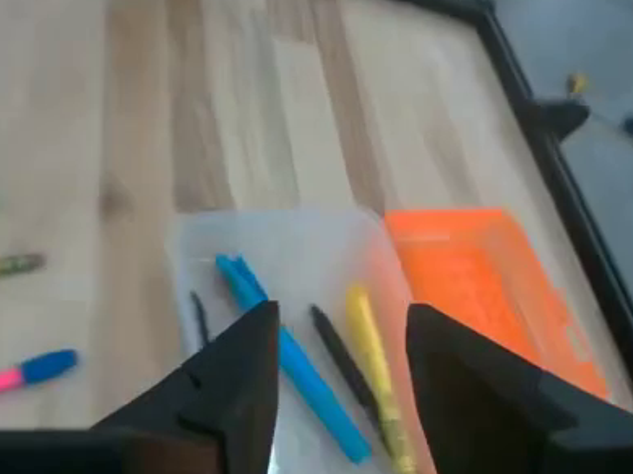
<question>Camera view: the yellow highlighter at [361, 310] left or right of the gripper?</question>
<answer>Confirmed: right.</answer>
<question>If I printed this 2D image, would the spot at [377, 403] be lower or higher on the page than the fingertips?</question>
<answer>The spot at [377, 403] is lower in the 2D image.</answer>
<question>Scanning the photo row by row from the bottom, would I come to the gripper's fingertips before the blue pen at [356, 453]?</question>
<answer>No.</answer>
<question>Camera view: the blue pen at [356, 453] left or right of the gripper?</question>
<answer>Confirmed: right.</answer>
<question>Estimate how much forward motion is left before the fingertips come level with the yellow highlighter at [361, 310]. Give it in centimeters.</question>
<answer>Approximately 18.5cm.</answer>
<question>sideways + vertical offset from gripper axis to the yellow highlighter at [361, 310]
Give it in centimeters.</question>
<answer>The gripper should go 2.9cm to the right and 10.0cm down.</answer>
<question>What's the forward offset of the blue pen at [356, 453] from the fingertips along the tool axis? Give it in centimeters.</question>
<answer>About 11.7cm along the axis.</answer>
